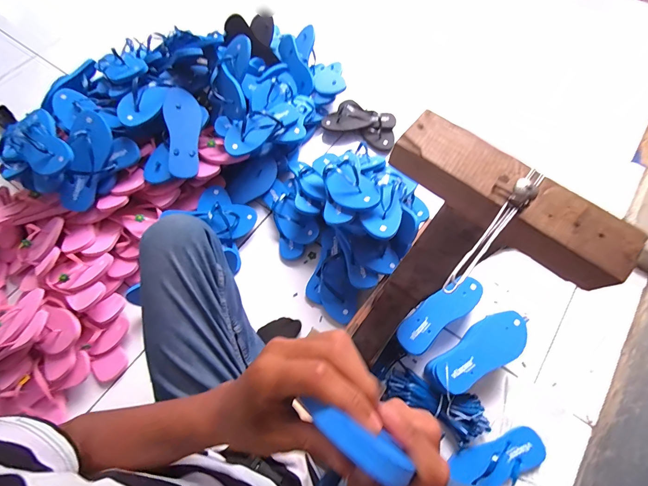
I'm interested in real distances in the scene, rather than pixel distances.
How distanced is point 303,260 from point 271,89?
1.652 ft

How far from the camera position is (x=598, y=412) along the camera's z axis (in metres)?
0.687

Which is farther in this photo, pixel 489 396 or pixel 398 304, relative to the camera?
pixel 489 396

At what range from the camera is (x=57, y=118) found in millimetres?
781

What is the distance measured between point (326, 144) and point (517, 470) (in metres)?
0.989

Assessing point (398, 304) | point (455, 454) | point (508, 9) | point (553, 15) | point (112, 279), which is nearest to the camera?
point (398, 304)

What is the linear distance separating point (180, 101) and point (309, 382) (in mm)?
817

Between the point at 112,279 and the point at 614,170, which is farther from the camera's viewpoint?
the point at 614,170

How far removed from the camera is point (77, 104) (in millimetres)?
770

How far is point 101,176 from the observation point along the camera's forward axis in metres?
0.746

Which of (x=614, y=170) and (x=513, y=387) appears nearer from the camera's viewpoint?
(x=513, y=387)

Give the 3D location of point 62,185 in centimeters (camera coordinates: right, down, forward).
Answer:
(-61.1, -13.5, 72.2)

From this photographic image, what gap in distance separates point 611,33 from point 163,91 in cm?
182.1

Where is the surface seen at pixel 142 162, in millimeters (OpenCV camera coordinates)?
(-461, -205, 787)

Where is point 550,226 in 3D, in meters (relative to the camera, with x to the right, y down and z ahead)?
(0.188, -0.013, 0.260)

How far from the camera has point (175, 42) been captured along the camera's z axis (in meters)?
0.814

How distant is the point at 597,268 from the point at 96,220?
957mm

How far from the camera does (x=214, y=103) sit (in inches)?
34.35

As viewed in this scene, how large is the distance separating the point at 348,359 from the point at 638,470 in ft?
2.393

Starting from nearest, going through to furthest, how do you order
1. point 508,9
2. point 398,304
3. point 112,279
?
1. point 398,304
2. point 112,279
3. point 508,9

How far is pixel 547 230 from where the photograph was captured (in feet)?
0.853

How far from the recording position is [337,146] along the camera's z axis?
1026 mm

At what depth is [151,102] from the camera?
77.3cm
